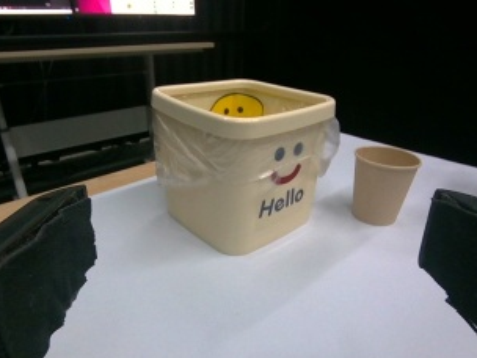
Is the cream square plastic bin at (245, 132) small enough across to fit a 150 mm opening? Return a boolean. false
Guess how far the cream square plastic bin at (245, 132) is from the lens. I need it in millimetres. 292 mm
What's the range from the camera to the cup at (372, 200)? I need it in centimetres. 40.1 cm
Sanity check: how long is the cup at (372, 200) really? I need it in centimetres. 10.1 cm
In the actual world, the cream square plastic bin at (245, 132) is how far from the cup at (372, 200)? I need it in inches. 7.9 in
